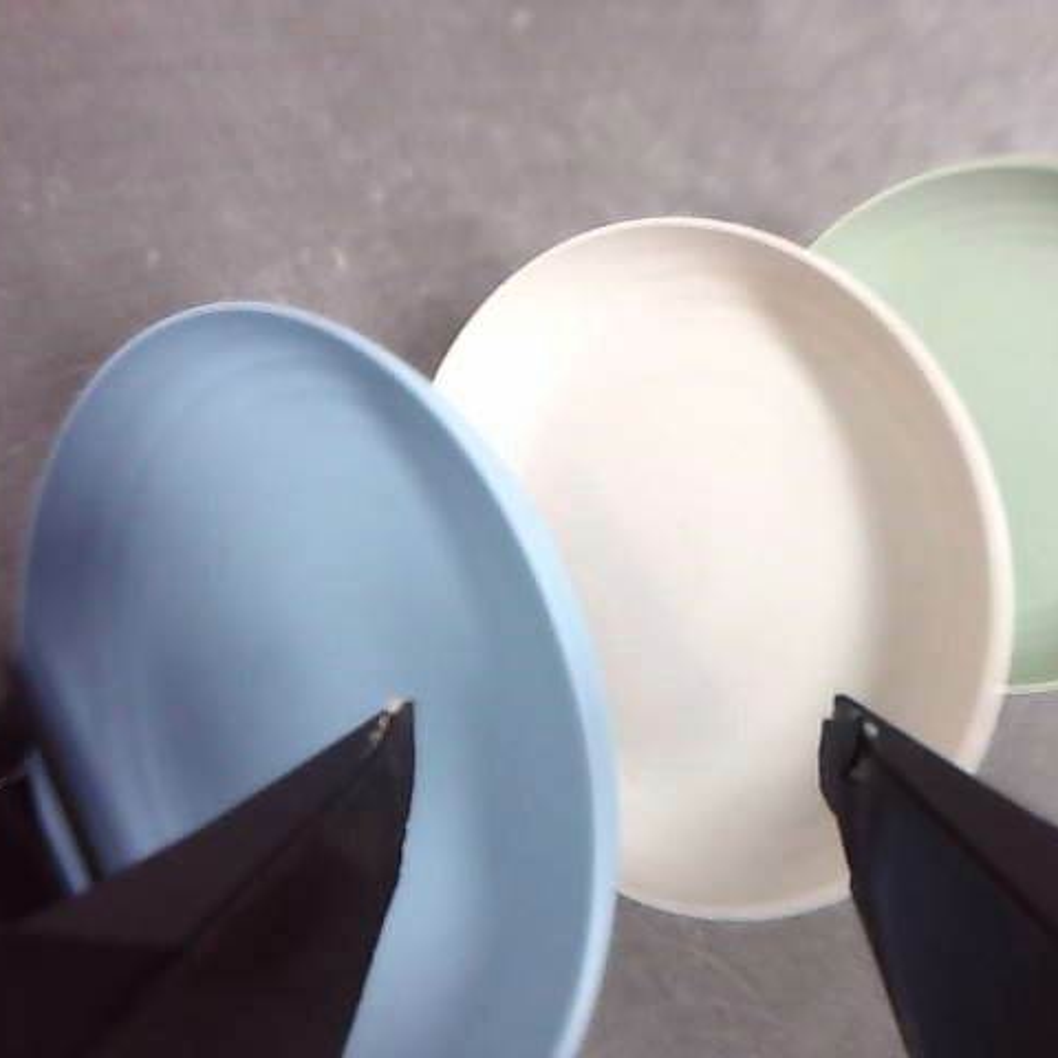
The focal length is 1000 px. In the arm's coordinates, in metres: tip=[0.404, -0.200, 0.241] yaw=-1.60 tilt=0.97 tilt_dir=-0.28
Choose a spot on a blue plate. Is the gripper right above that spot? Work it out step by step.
Blue plate: pixel (281, 545)
Going straight down, the gripper lands at: (462, 905)
Offset right in the picture ≈ -0.052 m
Offset up in the picture ≈ 0.084 m
Picture right, in the arm's axes = (cos(yaw), sin(yaw)) = (cos(-1.60), sin(-1.60)) = (-0.029, -1.000)
Picture up, in the arm's axes = (-sin(yaw), cos(yaw)) = (1.000, -0.029)
Move = offset right × picture right + offset up × picture up = -0.052 × (-0.029, -1.000) + 0.084 × (1.000, -0.029) = (0.086, 0.050) m
New position = tip + move = (0.404, -0.200) + (0.086, 0.050) = (0.490, -0.150) m
Distance to move = √(0.086² + 0.050²) = 0.099 m
Lined up (within 0.02 m)? 0.099 ≥ 0.02, so no
